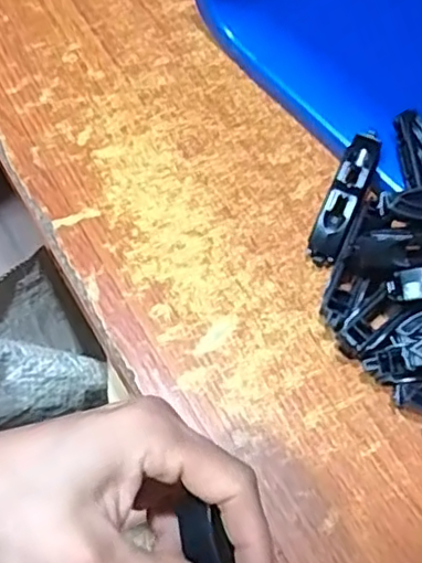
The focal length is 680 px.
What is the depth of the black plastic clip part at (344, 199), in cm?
37.3
